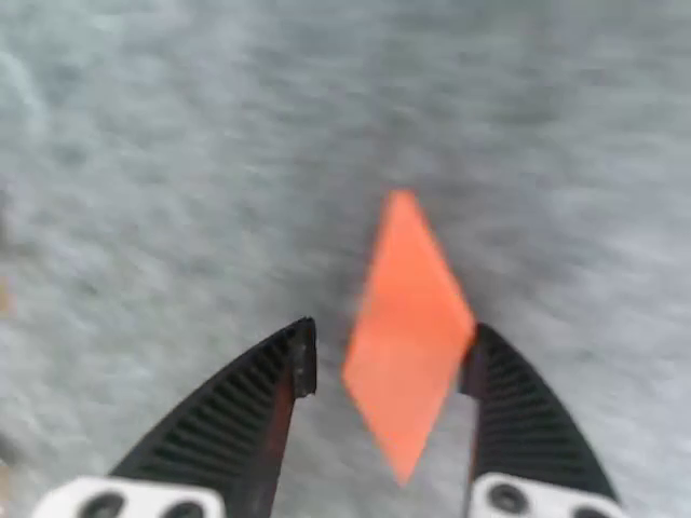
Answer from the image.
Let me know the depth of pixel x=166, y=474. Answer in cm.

Roughly 8.0 cm.

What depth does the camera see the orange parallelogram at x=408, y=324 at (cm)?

That's 11.8 cm.

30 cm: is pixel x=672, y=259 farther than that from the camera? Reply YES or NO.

NO.

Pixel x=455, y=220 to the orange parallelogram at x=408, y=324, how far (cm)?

They're about 2.8 cm apart.

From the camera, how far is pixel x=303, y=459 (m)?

It's about 0.147 m away.

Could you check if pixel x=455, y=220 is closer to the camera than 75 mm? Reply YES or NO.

NO.

